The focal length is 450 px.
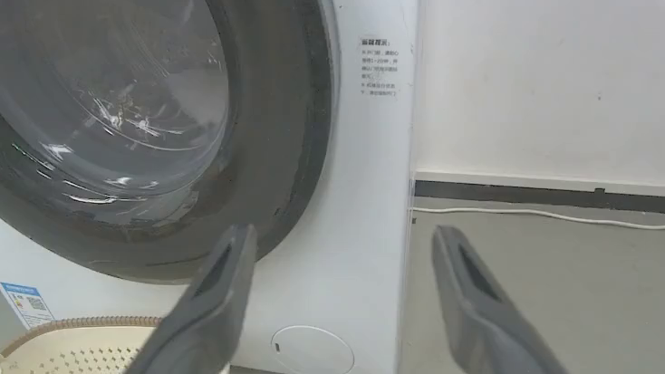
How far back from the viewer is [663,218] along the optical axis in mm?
909

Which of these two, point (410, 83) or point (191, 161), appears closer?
point (410, 83)

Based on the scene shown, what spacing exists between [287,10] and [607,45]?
0.723 m

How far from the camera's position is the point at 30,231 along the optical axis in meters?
0.511

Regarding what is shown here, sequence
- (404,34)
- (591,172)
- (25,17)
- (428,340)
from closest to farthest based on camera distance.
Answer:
(404,34), (25,17), (428,340), (591,172)

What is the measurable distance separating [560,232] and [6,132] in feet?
3.074

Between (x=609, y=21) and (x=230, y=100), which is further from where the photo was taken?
(x=609, y=21)

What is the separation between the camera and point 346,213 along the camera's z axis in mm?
446

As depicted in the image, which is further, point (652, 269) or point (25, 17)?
point (652, 269)

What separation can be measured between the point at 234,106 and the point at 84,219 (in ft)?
0.782

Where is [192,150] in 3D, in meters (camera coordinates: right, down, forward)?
(-0.151, -0.039, 0.479)

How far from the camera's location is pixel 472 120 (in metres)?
0.924

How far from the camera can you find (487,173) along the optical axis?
3.192 ft

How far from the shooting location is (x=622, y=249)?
848mm

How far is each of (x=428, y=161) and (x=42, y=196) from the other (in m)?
0.735

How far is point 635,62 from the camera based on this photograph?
802 mm

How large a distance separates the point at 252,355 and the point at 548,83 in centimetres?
72.0

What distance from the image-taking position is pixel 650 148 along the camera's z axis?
2.845 ft

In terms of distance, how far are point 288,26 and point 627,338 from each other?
2.303 ft

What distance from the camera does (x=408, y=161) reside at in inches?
15.82

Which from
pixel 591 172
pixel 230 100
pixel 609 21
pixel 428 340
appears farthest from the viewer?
pixel 591 172

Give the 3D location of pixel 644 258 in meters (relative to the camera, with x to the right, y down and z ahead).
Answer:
(0.588, 0.135, 0.823)

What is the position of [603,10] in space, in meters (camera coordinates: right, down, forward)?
(0.469, -0.306, 0.776)
